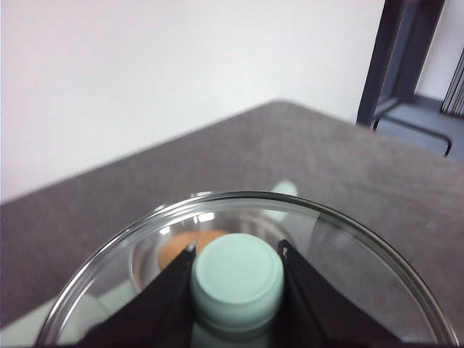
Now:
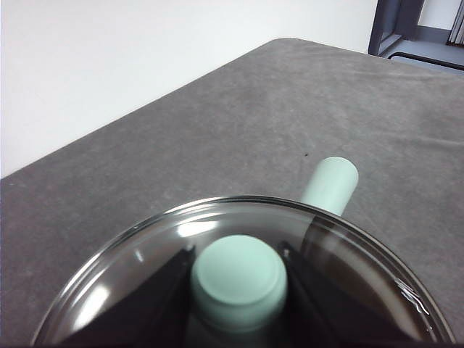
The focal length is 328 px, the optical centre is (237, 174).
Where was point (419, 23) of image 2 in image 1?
[416, 91]
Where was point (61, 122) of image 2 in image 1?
[111, 145]
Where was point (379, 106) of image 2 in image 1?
[341, 158]
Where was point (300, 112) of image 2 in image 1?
[283, 156]
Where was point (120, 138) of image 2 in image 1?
[150, 161]
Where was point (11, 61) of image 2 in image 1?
[88, 102]
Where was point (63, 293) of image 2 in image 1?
moved
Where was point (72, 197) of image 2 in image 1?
[115, 196]
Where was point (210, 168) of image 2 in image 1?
[212, 188]
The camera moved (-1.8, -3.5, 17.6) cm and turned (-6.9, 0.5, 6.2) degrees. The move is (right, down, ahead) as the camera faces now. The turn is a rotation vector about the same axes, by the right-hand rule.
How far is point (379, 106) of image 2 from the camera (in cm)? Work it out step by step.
Same point in image 1: (341, 158)
Lens distortion: small
Corrected for the turn = (341, 158) rotated by (6.9, -0.5, -6.2) degrees = (335, 107)
Shift in x = 335 - 379 = -44 px
Pixels from centre = 335 - 237 = 98 px
Depth = (focal length * move right - pixels from centre * move ahead) / shift = (328 * (-1.8) - 98 * 17.6) / (-44) = (-590.4 - 1724.8) / (-44) = -2315.2 / (-44) = 52.6 cm
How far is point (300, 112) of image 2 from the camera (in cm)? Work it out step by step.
Same point in image 1: (283, 156)
Lens distortion: small
Corrected for the turn = (283, 156) rotated by (6.9, -0.5, -6.2) degrees = (276, 111)
Shift in x = 276 - 300 = -24 px
Pixels from centre = 276 - 237 = 39 px
Depth = (focal length * move right - pixels from centre * move ahead) / shift = (328 * (-1.8) - 39 * 17.6) / (-24) = (-590.4 - 686.4) / (-24) = -1276.8 / (-24) = 53.2 cm
